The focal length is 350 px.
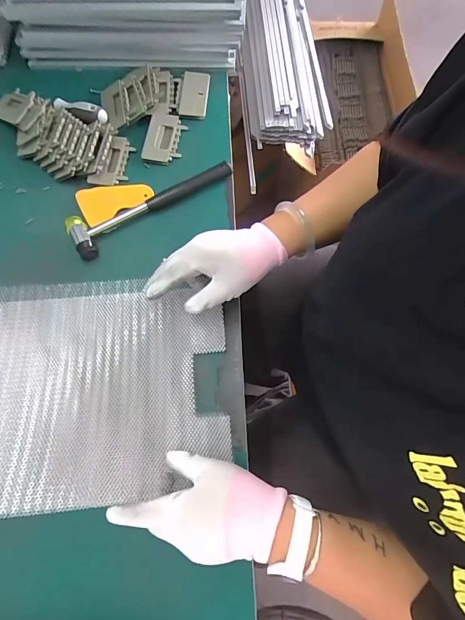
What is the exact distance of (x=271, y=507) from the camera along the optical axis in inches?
12.79

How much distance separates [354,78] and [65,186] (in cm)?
93.1

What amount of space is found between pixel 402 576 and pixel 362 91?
3.806 feet

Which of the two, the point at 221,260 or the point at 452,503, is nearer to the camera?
the point at 452,503

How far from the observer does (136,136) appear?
1.746 feet

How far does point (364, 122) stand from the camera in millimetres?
1006

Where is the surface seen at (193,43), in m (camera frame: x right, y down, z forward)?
(-0.061, -0.414, 0.542)

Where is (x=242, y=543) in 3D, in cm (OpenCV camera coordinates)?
(0.9, 21.1, 31.6)

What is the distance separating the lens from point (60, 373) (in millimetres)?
401

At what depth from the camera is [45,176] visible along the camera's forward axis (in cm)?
51.0

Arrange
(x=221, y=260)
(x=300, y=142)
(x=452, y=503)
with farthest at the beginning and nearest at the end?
(x=300, y=142) → (x=221, y=260) → (x=452, y=503)

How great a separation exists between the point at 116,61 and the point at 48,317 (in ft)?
1.432

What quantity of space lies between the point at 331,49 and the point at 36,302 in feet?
3.683

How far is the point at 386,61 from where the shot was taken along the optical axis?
1008mm

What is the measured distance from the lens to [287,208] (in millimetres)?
418

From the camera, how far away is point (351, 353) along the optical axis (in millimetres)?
296

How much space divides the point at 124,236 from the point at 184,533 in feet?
1.245

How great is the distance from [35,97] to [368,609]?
74.5cm

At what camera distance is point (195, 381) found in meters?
0.431

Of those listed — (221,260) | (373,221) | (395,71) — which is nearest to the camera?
(373,221)

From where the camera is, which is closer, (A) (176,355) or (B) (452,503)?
(B) (452,503)

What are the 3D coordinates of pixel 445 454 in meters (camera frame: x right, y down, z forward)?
(0.134, 0.091, 0.221)

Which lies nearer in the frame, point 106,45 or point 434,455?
point 434,455
